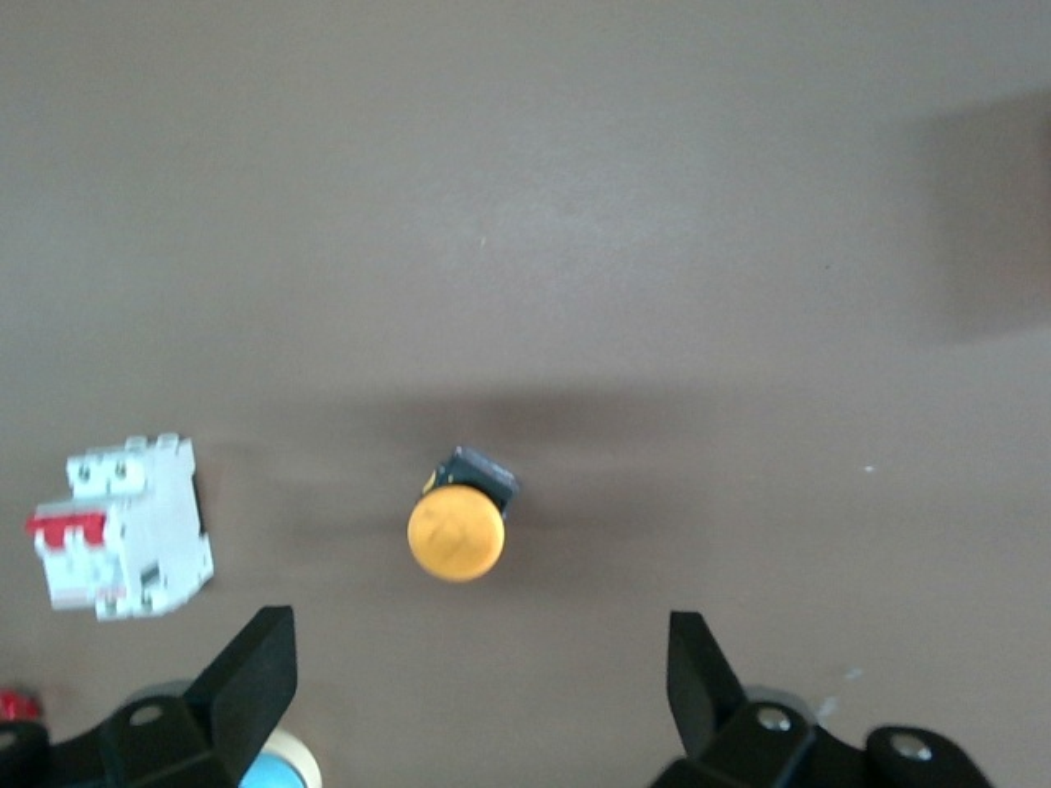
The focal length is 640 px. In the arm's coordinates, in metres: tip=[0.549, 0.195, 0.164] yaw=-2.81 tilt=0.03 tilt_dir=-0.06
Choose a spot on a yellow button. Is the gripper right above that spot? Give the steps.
Yellow button: pixel (454, 524)
Where the gripper would land: (514, 488)
Error right in the image ~ -0.022 m
Error up in the image ~ -0.001 m
Image right, in the arm's axes = (cos(yaw), sin(yaw)) = (cos(-2.81), sin(-2.81)) = (-0.946, -0.326)
Image up, in the arm's axes = (-sin(yaw), cos(yaw)) = (0.326, -0.946)
Move = error right * image right + error up * image up = -0.022 * (-0.946, -0.326) + (-0.001) * (0.326, -0.946) = (0.020, 0.008) m
Target = tip + move = (0.549, 0.195) + (0.020, 0.008) = (0.569, 0.203) m
Length of the move = sqrt(0.020**2 + 0.008**2) = 0.022 m
Lined up (within 0.02 m)? 0.022 >= 0.02, so no
